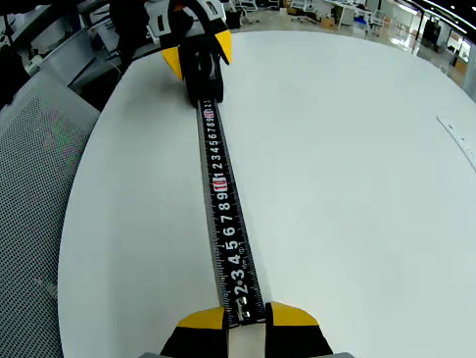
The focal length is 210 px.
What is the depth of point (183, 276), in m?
0.137
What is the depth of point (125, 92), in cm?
27.8
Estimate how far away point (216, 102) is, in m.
0.226
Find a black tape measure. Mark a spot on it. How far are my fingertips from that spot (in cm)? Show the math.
Where the fingertips would meet: pixel (254, 298), depth ≈ 12.5 cm
Black tape measure: pixel (236, 275), depth ≈ 12.3 cm
Ahead = object depth − fingertip depth = 12.3 − 12.5 = -0.2 cm
Right of the fingertips ≈ -1.2 cm
Down from the fingertips ≈ -1.8 cm
Total distance = √(ahead² + right² + down²) = √((-0.2)² + (-1.2)² + (-1.8)²) = 2.2 cm
